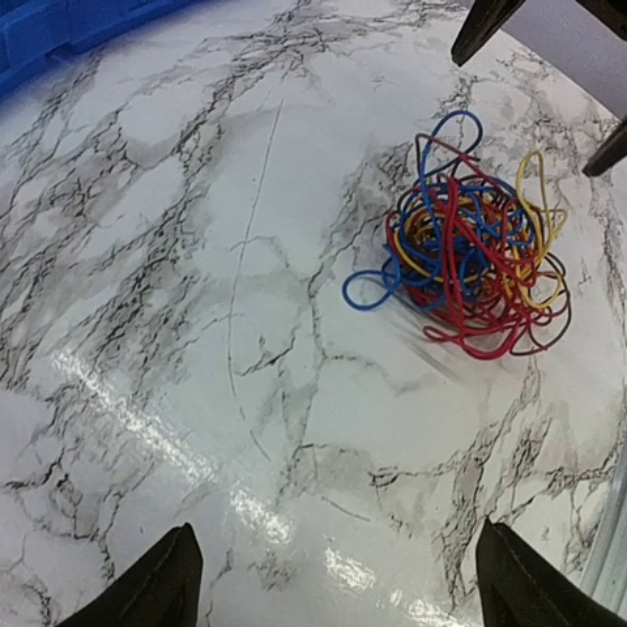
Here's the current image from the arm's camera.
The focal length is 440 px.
Which side of centre, right or left, is the only one the part of the blue plastic three-compartment bin at 22,32 is absent from? Answer: Right
Turned upside down, would this picture show the marble at 145,359 on the gripper's right? Answer: Yes
